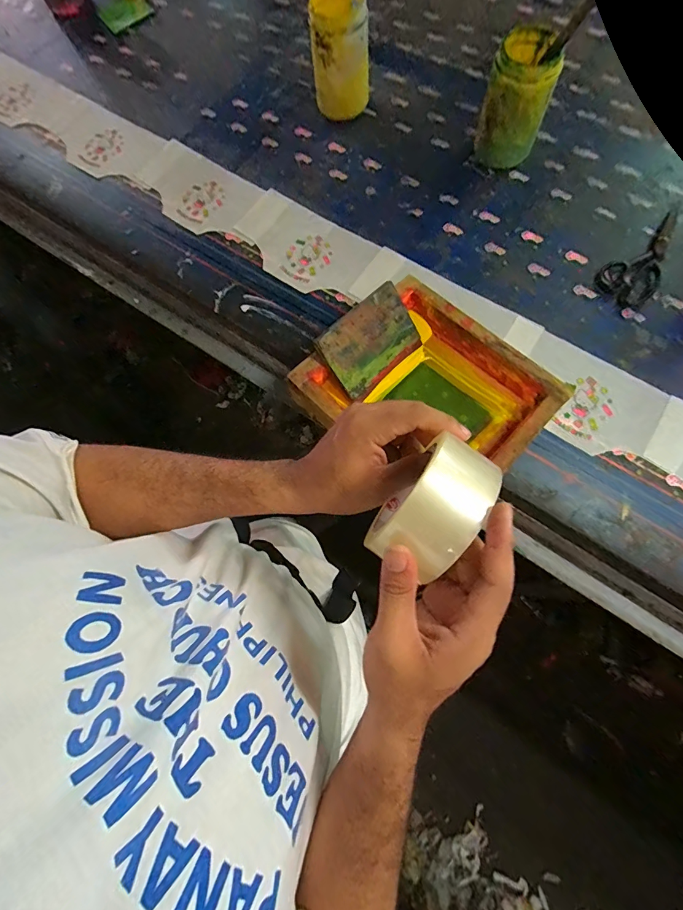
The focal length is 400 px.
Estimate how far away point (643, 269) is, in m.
0.622
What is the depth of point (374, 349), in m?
0.550
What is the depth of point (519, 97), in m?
0.589
